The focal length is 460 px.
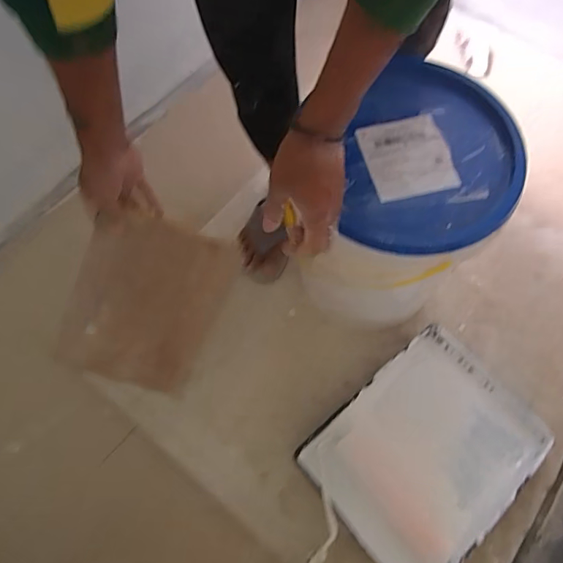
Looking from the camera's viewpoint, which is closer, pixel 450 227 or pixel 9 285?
pixel 450 227

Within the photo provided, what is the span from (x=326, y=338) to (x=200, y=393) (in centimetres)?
25.7

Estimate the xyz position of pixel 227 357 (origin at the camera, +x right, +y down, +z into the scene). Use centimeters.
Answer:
(-10.2, 14.7, 86.9)

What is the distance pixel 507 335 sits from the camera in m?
0.861

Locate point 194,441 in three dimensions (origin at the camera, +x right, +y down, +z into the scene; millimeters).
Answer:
(-156, 295, 829)

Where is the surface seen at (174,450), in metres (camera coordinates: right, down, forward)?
(-0.193, 0.310, 0.827)

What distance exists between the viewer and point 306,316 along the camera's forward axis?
34.78 inches

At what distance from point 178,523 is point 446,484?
1.498 ft

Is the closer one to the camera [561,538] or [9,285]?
[561,538]

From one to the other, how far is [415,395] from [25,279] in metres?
0.817

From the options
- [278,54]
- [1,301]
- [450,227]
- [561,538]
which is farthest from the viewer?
[1,301]

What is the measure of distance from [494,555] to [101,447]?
697mm

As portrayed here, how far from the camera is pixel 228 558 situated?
74.3 centimetres

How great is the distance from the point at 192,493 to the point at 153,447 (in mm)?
110

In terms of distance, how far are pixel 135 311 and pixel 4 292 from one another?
450mm

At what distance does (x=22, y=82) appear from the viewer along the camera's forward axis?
90.6cm

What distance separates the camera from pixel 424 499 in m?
0.723

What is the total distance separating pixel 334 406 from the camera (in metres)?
0.828

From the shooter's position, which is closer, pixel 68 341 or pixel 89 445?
pixel 68 341

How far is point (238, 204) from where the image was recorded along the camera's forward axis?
3.250ft

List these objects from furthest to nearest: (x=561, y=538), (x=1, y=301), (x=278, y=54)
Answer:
(x=1, y=301) > (x=561, y=538) > (x=278, y=54)

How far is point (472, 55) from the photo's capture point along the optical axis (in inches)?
45.94

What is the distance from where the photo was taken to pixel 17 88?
2.959ft
